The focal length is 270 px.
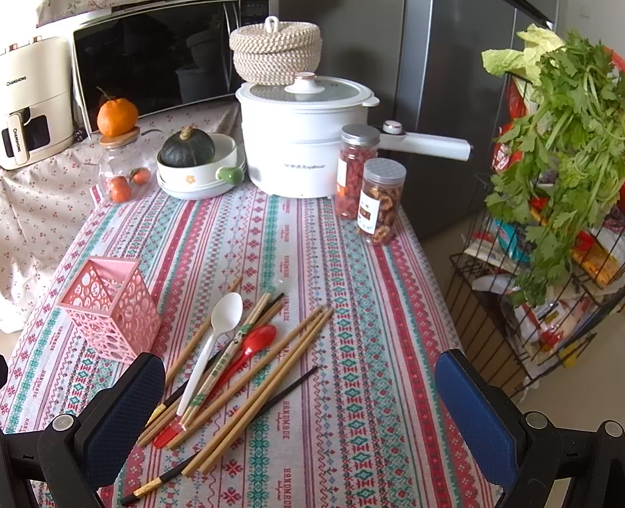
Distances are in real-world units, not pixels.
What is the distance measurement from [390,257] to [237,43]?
0.456 metres

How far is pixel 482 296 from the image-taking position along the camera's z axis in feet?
1.807

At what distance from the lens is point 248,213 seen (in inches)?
20.67

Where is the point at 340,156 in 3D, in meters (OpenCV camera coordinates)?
(0.044, -0.151, 0.469)

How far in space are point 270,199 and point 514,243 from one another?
1.421 feet

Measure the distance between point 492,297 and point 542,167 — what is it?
0.405 meters

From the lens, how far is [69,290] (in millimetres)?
251

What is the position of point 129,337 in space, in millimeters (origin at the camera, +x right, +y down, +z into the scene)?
(-186, 85, 273)

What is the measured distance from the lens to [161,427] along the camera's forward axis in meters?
0.250

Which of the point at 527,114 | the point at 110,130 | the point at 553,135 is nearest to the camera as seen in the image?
the point at 553,135

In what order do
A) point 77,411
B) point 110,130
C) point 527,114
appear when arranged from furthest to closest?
point 110,130 > point 527,114 > point 77,411

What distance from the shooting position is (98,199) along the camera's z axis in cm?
62.8

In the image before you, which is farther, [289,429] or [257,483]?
[289,429]

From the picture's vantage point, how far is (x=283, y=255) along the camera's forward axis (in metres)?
0.454

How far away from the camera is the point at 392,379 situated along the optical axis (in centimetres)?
31.1

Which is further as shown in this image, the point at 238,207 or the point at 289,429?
the point at 238,207

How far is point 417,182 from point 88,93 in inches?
32.22

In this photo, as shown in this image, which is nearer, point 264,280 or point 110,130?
point 264,280

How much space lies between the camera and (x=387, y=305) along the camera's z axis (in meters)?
0.389

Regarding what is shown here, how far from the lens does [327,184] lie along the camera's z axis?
0.531 meters

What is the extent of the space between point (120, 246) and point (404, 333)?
44.9cm

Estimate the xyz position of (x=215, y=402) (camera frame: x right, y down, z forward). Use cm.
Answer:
(-9.5, 14.8, 27.5)

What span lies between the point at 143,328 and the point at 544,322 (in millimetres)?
578
